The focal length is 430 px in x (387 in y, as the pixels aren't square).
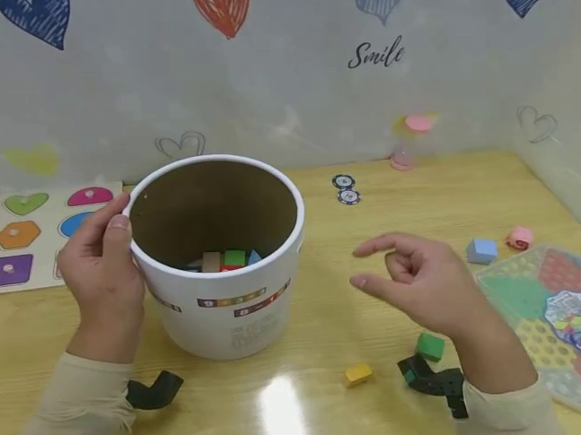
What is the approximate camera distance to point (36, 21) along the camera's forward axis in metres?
0.484

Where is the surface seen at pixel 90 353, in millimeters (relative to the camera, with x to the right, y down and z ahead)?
(-183, 138, 370)

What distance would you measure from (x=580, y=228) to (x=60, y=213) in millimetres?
843

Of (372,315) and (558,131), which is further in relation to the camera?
(558,131)

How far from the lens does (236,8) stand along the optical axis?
529 mm

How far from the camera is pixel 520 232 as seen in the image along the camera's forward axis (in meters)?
0.663

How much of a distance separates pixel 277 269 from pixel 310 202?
0.317 meters

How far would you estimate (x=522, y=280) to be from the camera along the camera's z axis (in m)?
0.613

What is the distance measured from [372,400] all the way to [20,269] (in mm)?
517

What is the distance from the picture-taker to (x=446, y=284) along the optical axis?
37.4 centimetres

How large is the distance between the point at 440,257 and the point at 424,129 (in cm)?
42.0

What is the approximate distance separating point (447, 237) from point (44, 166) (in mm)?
646

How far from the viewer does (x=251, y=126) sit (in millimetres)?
670

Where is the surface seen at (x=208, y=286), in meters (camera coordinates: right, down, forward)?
(-0.074, 0.069, 0.375)

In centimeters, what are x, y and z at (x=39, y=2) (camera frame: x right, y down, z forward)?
(-27.5, -26.2, 46.7)

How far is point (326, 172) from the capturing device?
30.41 inches

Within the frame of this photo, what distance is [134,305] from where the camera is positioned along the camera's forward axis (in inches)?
15.07

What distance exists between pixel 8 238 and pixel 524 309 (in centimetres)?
74.4

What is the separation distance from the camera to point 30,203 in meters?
0.673
